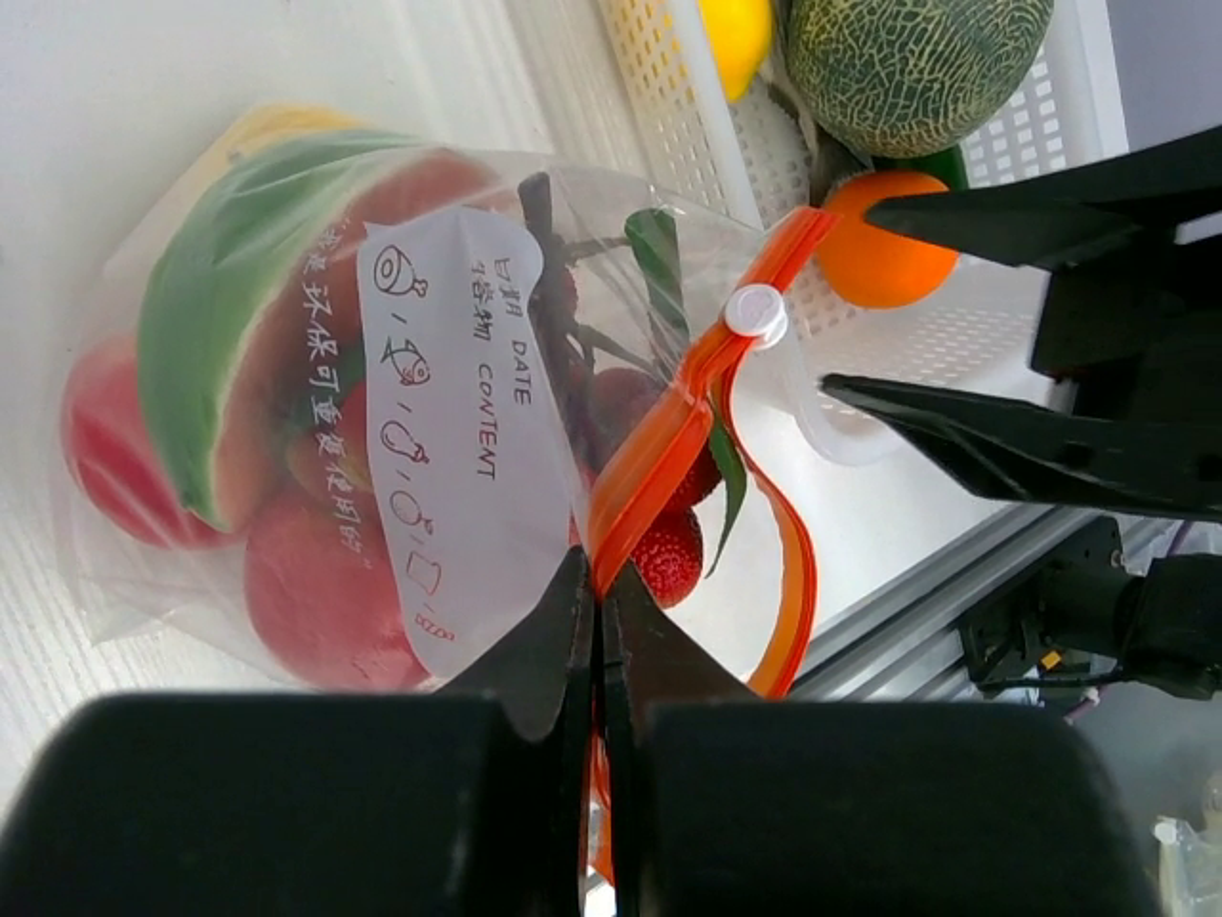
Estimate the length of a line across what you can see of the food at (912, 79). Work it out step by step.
Physical size ≈ 10.8 cm
Opposite edges: (791, 79), (1022, 79)
Size in pixels = 1022 - 791 = 231 px
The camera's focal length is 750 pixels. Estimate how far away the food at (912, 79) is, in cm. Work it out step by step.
Depth = focal length · physical size / size in pixels = 750 · 10.8 / 231 = 35.1 cm
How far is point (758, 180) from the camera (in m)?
0.43
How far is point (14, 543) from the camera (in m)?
0.28
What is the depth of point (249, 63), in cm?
30.8
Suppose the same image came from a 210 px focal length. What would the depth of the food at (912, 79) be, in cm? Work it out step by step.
Depth = focal length · physical size / size in pixels = 210 · 10.8 / 231 = 9.8 cm
